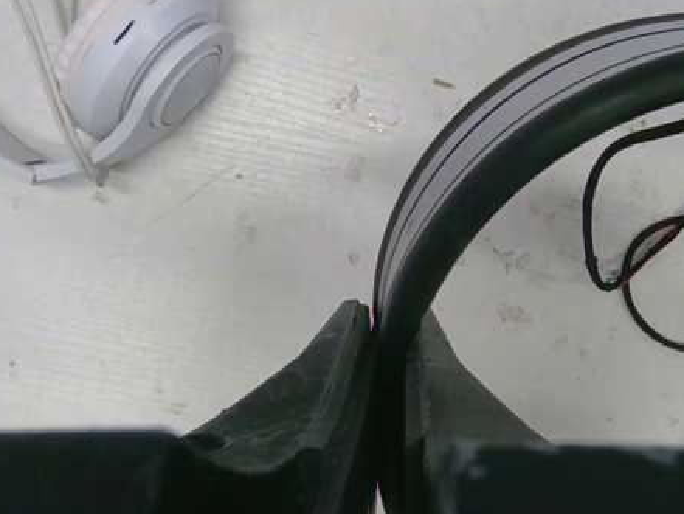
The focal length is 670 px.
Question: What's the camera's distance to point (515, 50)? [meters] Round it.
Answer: 0.38 meters

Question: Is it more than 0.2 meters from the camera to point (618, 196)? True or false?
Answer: True

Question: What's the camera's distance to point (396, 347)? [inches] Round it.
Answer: 4 inches

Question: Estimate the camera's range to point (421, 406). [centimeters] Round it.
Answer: 9 centimeters

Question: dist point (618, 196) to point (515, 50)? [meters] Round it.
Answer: 0.11 meters

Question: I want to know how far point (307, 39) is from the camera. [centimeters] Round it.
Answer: 37 centimeters

